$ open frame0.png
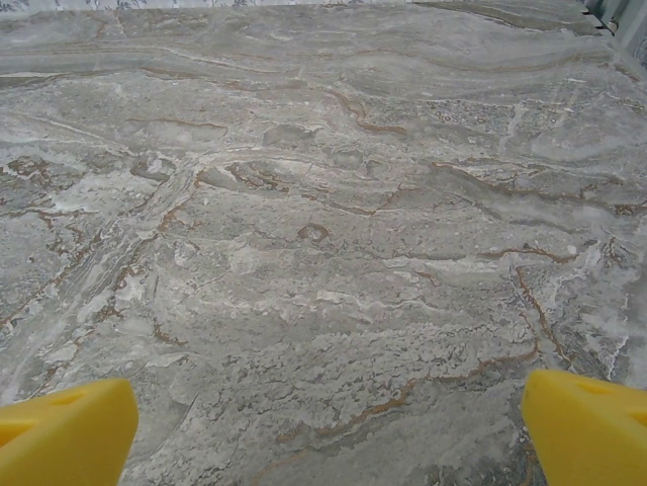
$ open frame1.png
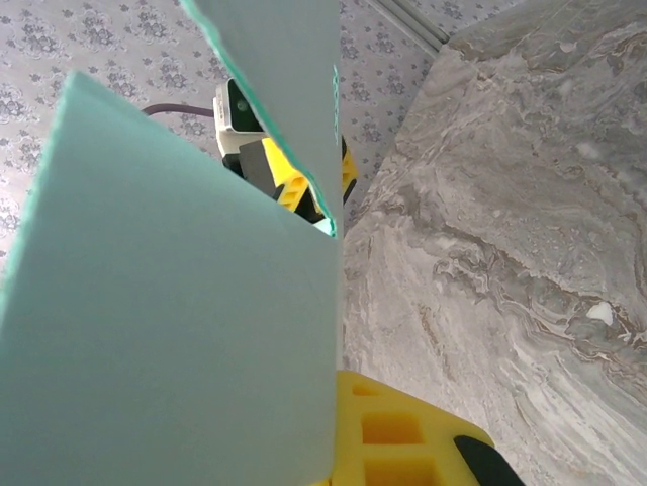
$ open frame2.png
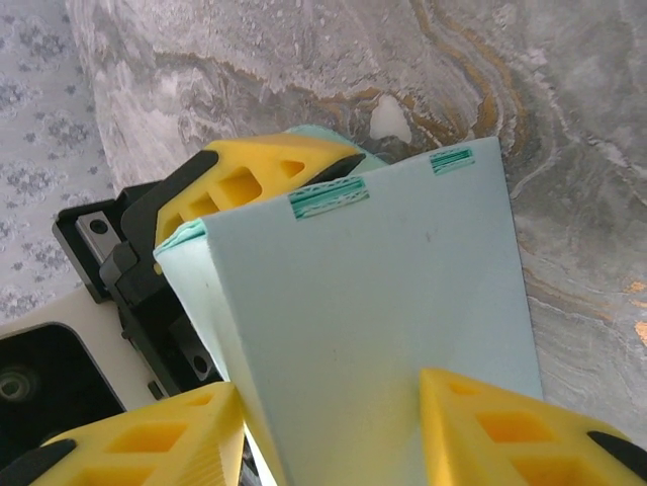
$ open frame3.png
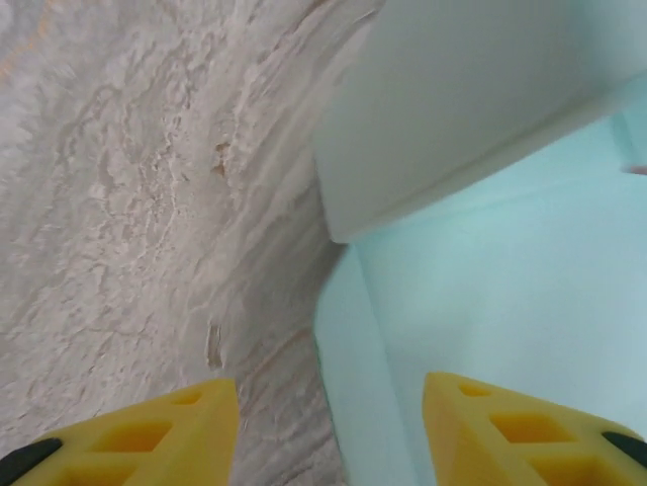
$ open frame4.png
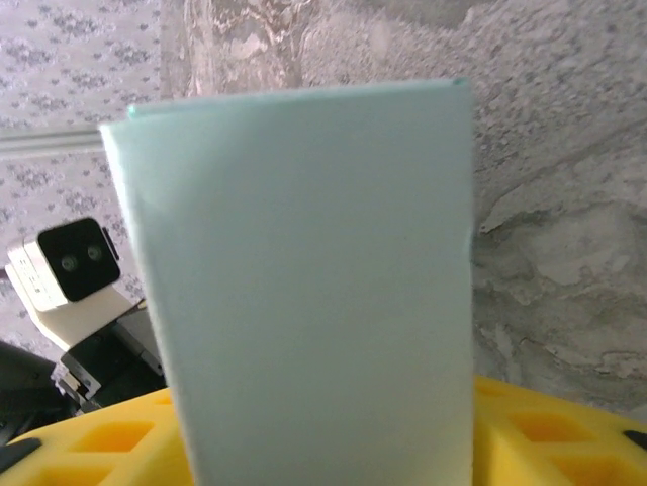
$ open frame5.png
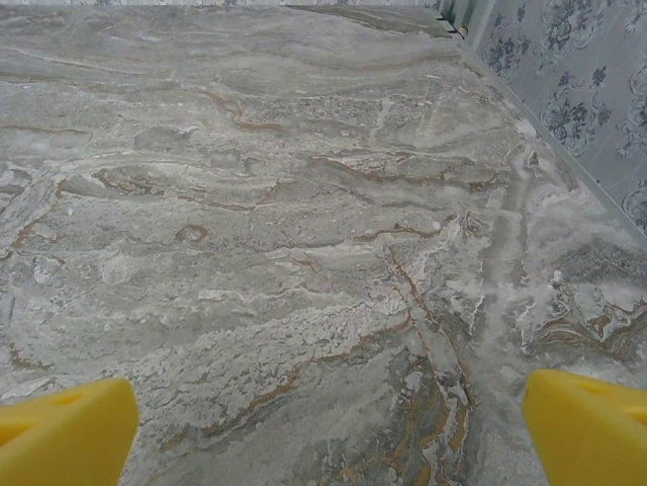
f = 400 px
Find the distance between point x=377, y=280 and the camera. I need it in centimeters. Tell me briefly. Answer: The camera is 18.4 centimeters from point x=377, y=280.
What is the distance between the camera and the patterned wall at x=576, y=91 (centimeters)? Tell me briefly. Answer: 30.9 centimeters or so.
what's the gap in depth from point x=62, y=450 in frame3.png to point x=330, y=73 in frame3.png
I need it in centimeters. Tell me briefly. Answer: Around 7.3 centimeters deeper.
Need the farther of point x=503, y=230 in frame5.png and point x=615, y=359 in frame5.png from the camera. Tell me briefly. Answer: Point x=503, y=230 in frame5.png is deeper.
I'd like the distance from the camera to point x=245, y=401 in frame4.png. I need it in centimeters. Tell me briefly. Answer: Roughly 5.7 centimeters.
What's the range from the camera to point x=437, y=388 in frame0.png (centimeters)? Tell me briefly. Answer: Roughly 14.9 centimeters from the viewpoint.
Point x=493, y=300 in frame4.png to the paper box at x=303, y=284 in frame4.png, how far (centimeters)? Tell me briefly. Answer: roughly 8.1 centimeters
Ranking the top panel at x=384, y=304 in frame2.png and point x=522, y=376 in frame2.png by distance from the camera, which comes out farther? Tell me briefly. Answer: That's point x=522, y=376 in frame2.png.
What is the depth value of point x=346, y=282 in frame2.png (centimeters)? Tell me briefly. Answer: 8.3 centimeters or so.
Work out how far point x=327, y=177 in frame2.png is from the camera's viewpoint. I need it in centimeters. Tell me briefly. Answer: Roughly 10.4 centimeters from the viewpoint.
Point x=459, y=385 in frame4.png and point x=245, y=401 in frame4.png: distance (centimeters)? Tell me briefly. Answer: It's about 3.3 centimeters.
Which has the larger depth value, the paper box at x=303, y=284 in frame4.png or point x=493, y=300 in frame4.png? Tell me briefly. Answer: Point x=493, y=300 in frame4.png, it's more distant.
